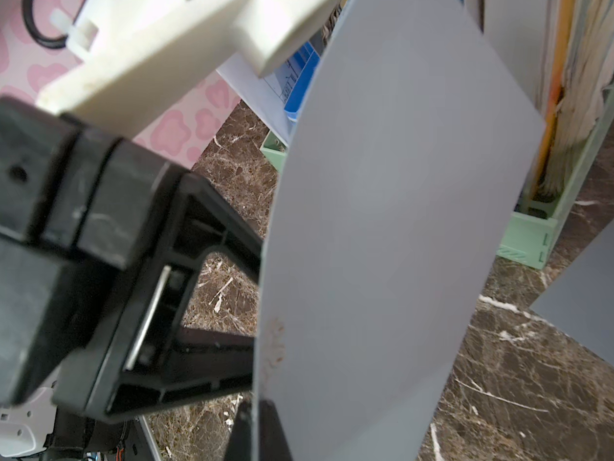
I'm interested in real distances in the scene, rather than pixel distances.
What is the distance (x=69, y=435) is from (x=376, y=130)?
1.731 ft

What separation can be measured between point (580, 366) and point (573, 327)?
0.096 ft

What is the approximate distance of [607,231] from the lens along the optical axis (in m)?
0.343

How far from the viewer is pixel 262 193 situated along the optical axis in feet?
1.802

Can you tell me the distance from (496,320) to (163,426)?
44.5 cm

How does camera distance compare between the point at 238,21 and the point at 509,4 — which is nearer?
the point at 238,21

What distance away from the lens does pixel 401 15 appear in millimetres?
91

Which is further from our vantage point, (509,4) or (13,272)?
(509,4)

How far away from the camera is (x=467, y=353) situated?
0.346 metres

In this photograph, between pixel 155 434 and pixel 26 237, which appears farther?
pixel 155 434

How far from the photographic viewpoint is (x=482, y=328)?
1.150 ft

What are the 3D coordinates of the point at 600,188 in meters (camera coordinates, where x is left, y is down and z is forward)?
(-0.272, -0.037, 0.361)

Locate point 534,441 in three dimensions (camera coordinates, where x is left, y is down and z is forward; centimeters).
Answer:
(-18.4, 16.3, 30.6)

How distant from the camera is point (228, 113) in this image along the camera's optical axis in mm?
724

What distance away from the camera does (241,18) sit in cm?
9.8

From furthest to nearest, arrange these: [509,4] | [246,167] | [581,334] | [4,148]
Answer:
[246,167] > [581,334] > [509,4] > [4,148]

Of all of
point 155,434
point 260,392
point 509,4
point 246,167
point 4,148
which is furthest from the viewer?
point 246,167

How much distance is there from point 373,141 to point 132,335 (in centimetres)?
8.2

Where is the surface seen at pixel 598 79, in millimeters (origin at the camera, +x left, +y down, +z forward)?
(-182, -90, 243)

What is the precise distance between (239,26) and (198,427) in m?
0.472

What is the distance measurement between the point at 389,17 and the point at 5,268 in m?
0.105

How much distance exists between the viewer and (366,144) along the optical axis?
0.092m

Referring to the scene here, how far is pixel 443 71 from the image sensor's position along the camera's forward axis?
11.4cm
